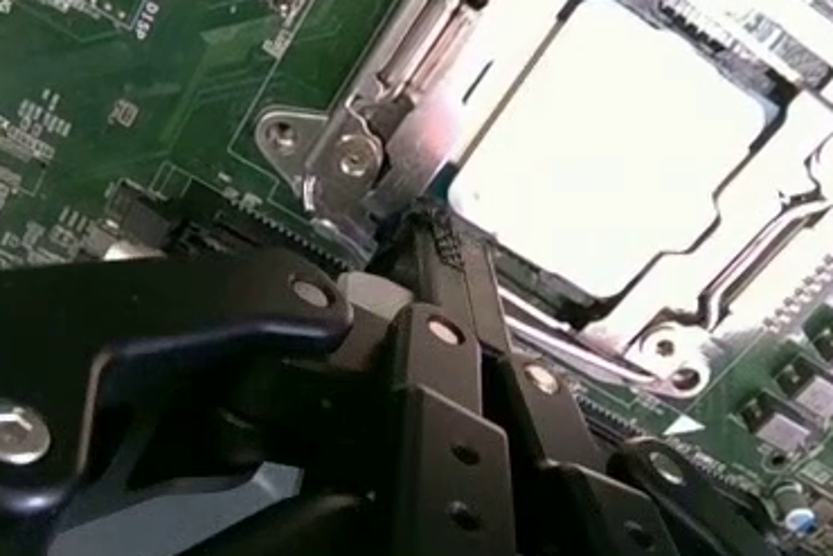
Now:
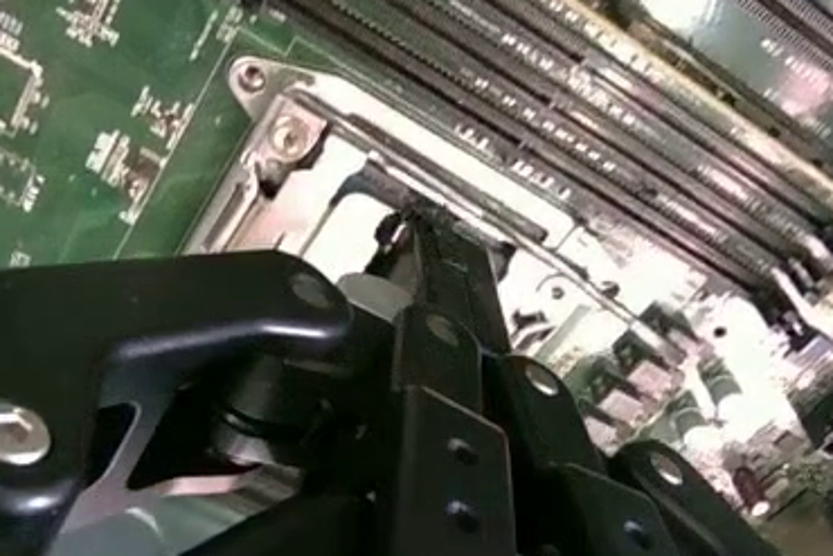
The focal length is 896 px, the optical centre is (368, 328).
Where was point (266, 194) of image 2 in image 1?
[471, 5]
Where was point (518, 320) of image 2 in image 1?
[784, 202]
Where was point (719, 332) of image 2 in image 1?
out of view
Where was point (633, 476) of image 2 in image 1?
on the gripper
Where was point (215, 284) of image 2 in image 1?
on the gripper
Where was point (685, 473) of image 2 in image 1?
on the gripper
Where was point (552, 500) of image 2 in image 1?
on the gripper
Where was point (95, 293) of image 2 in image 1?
on the gripper
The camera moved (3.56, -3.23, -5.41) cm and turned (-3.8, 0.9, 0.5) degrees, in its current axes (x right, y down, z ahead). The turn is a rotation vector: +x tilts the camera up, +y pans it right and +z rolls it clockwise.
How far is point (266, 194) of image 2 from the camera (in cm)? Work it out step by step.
Same point in image 1: (471, 5)
Lens distortion: small
With the camera's turn undone = (471, 5) rotated by (3.8, -0.9, -0.5) degrees = (456, -64)
Shift in y = -64 - 194 = -258 px
Pixels from centre = -64 - 328 = -392 px
Depth = (focal length * move down - pixels from centre * move ahead) / shift = (896 * (-3.23) - (-392) * (-5.41)) / (-258) = (-2894.08 - 2120.72) / (-258) = -5014.8 / (-258) = 19.4 cm
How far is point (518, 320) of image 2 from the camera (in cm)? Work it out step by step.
Same point in image 1: (784, 202)
Lens distortion: small
With the camera's turn undone = (784, 202) rotated by (3.8, -0.9, -0.5) degrees = (770, 138)
Shift in x = 770 - 518 = 252 px
Pixels from centre = 770 - 368 = 402 px
Depth = (focal length * move right - pixels from centre * move ahead) / shift = (896 * 3.56 - 402 * (-5.41)) / 252 = (3189.76 - (-2174.82)) / 252 = 5364.58 / 252 = 21.3 cm
